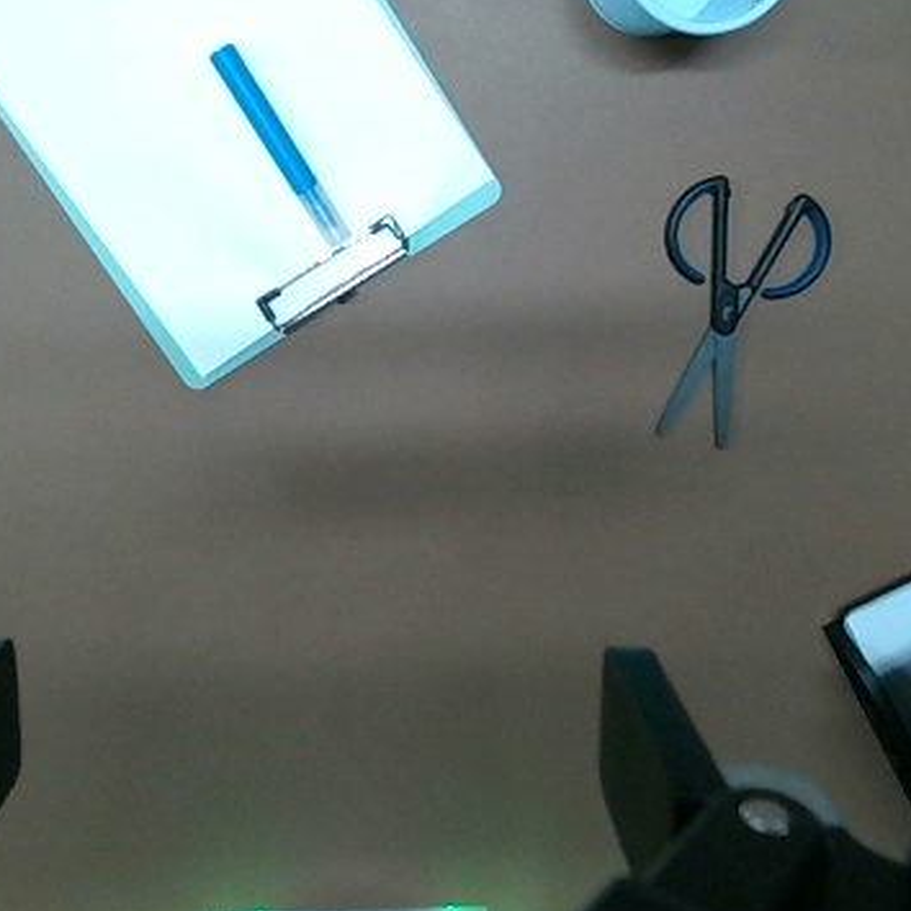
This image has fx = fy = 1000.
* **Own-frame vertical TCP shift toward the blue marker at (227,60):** up
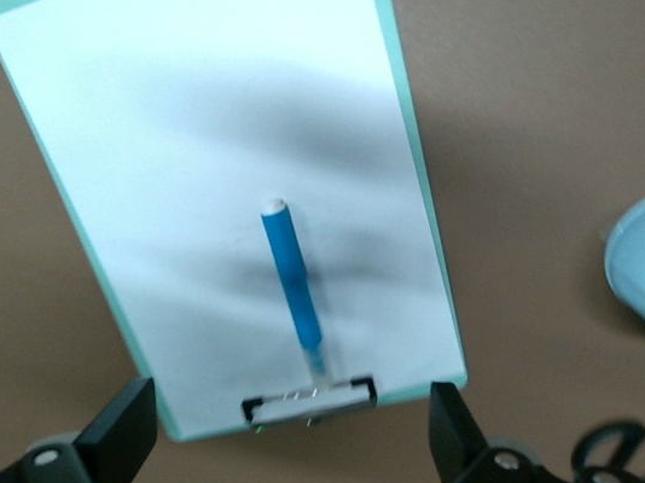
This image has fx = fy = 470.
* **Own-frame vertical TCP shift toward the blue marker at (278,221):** up
